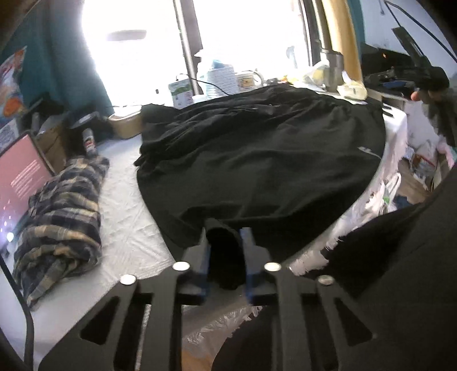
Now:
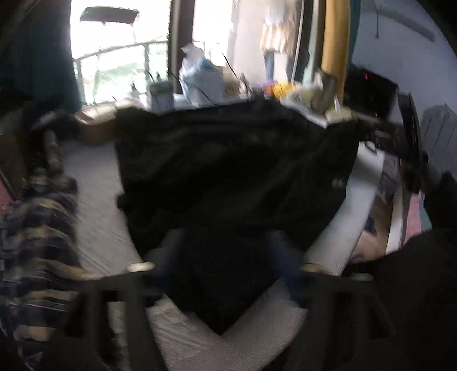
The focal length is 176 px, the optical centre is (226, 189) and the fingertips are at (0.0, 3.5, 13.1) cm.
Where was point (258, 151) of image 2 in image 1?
[261, 118]
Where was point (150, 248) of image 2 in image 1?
[148, 182]
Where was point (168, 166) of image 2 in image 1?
[176, 133]
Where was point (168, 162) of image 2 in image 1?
[177, 131]
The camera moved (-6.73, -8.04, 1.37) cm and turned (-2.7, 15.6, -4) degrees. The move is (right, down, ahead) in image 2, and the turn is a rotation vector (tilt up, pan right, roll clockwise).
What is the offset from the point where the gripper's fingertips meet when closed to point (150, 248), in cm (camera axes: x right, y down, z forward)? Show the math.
Match in image 1: (148, 182)
Lens distortion: too large to triangulate
Estimated depth ≈ 15.6 cm
Right of the camera ≈ -7.6 cm
Down from the camera ≈ 5.9 cm
From the fingertips = (right, down, depth) - fingertips = (-7.6, 5.9, 15.6) - (0.0, 3.5, 13.1) = (-7.6, 2.4, 2.5) cm
Would closing now pinch that exact spot? no
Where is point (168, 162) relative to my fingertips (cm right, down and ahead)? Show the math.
Match in image 1: (177, 131)
Lens distortion: too large to triangulate
Estimated depth ≈ 22.6 cm
Right of the camera ≈ -7.9 cm
Down from the camera ≈ -3.5 cm
From the fingertips = (right, down, depth) - fingertips = (-7.9, -3.5, 22.6) - (0.0, 3.5, 13.1) = (-7.9, -7.0, 9.5) cm
Would closing now pinch that exact spot? no
